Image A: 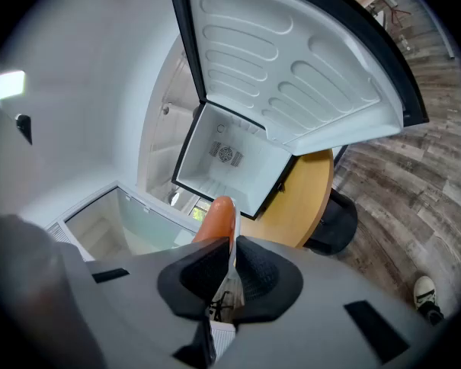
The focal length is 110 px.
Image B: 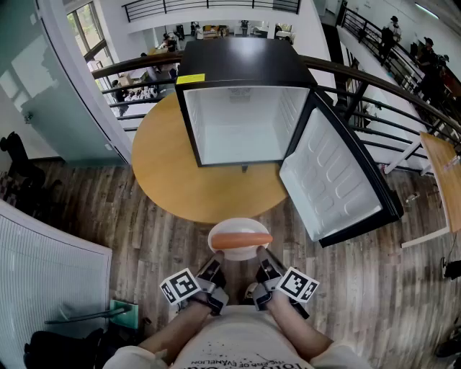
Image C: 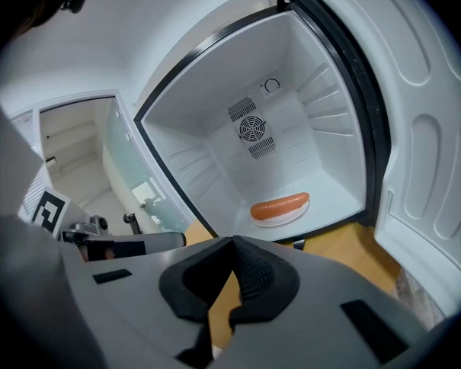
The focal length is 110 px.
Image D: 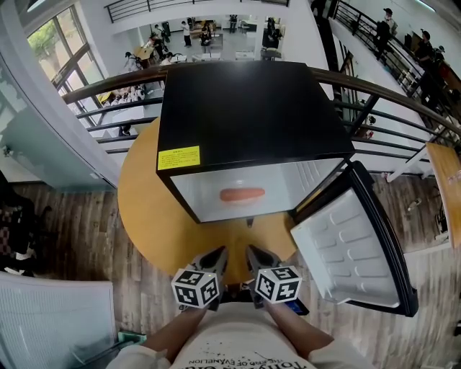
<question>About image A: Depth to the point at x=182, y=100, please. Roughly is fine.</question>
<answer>2.65 metres</answer>
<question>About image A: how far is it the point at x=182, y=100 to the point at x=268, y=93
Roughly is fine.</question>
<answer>3.54 metres</answer>
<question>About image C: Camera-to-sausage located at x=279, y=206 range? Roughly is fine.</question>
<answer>0.30 metres</answer>
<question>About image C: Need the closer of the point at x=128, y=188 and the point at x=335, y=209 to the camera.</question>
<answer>the point at x=335, y=209</answer>
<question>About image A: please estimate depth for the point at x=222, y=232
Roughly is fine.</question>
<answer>0.13 metres</answer>
